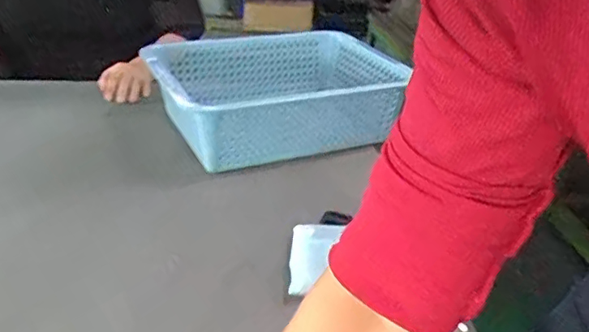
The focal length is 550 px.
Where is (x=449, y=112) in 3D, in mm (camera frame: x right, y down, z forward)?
(77, -26, 272)

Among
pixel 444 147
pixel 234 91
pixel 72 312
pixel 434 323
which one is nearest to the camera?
pixel 444 147

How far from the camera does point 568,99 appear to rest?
9.14 inches

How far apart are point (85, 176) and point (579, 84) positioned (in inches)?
39.16

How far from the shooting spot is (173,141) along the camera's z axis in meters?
1.215

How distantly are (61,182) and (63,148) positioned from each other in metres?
0.068

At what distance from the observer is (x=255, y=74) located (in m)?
1.089

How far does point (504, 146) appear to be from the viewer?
0.265m

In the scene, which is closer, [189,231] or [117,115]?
[189,231]

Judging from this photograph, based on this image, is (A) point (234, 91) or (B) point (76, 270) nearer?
(B) point (76, 270)

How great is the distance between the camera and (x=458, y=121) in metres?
0.271

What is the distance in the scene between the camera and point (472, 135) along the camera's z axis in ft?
0.884

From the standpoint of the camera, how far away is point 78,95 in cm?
109.7

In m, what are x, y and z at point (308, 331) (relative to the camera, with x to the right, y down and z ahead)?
(0.009, 0.102, 0.339)

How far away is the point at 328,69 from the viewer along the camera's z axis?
113.2 cm

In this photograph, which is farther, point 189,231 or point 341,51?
point 341,51

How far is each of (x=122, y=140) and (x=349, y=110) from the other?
52.3 cm

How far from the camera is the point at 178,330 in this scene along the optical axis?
29.33 inches

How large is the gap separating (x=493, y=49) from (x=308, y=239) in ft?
1.433

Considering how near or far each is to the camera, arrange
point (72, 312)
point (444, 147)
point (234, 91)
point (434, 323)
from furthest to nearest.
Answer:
point (234, 91)
point (72, 312)
point (434, 323)
point (444, 147)

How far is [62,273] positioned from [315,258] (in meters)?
0.309

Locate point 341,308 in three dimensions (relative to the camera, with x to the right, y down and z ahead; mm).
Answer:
(29, 86, 334)

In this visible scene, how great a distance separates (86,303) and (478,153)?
1.833 ft
